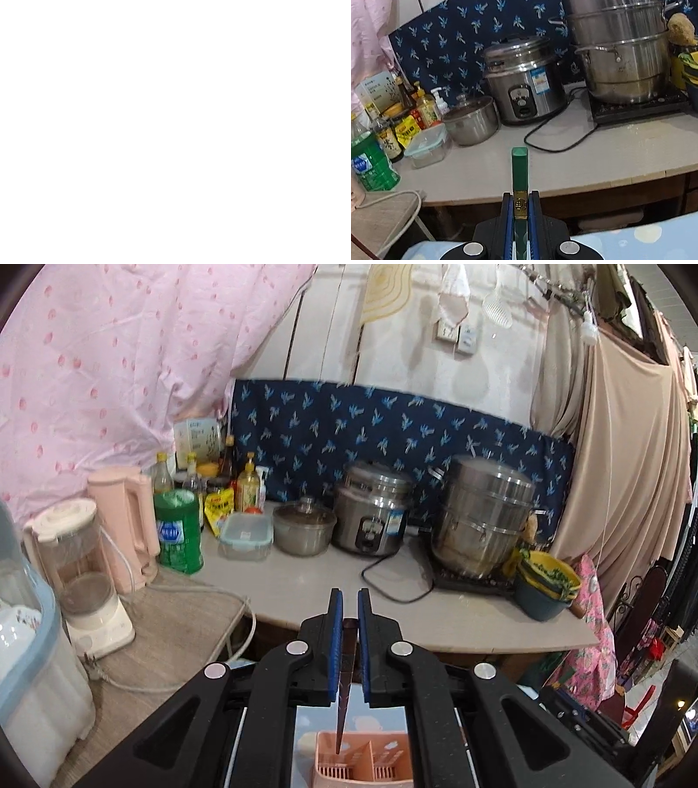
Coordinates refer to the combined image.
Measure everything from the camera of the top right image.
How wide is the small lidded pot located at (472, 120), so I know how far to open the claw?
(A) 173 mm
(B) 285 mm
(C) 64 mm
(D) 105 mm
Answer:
A
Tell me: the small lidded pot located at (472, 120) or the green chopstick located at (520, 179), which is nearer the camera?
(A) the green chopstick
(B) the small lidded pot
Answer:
A
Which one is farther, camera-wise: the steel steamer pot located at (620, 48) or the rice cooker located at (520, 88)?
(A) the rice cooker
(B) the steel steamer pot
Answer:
A
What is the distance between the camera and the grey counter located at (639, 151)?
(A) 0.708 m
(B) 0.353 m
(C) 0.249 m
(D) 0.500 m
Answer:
D
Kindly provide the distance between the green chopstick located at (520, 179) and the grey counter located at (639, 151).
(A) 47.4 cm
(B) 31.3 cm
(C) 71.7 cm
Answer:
A
